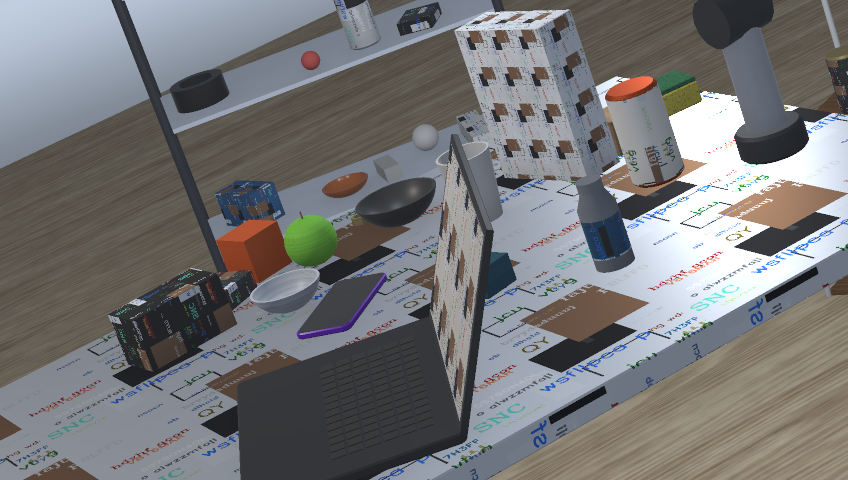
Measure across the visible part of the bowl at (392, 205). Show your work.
True span: about 9.9 cm
Edges: (360, 216), (434, 192)
Span in the image = sqrt((434 - 360)^2 + (216 - 192)^2) = 78 px
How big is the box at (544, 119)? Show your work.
True span: about 22.4 cm
Edges: (509, 11), (564, 180)
Span in the image = sqrt((564 - 509)^2 + (180 - 11)^2) = 178 px
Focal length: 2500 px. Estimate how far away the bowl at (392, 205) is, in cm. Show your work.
Distance = focal length * true span / span in the image = 2500 * 9.9 / 78 = 317.3 cm
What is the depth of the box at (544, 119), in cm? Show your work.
Distance = focal length * true span / span in the image = 2500 * 22.4 / 178 = 314.6 cm
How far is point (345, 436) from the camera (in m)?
2.604
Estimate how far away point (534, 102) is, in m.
3.129
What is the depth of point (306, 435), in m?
2.641
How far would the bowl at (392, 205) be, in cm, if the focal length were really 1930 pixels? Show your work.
Distance = focal length * true span / span in the image = 1930 * 9.9 / 78 = 245.0 cm
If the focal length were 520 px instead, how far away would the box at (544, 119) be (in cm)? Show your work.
Distance = focal length * true span / span in the image = 520 * 22.4 / 178 = 65.4 cm
